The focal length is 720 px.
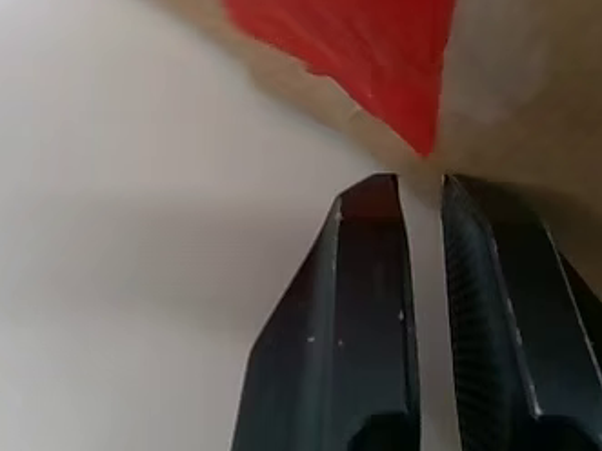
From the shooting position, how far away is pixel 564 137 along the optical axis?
6.9 centimetres

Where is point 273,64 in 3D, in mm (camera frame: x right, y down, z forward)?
(-4, -26, 116)

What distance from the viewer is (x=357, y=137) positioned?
10.9 cm

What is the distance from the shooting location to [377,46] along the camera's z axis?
8.2 centimetres

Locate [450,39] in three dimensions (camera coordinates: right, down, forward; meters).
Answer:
(0.015, -0.019, 0.071)

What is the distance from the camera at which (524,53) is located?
0.065 meters

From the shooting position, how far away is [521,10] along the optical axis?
62 mm

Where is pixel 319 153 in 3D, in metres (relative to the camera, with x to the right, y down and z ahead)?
(0.003, -0.011, 0.113)

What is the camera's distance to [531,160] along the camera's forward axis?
7.6 centimetres

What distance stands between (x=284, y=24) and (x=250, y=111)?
2.3 cm

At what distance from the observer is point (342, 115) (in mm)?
108

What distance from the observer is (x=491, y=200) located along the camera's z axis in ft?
0.255

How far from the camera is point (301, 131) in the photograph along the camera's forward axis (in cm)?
11.6

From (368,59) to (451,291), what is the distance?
0.030m
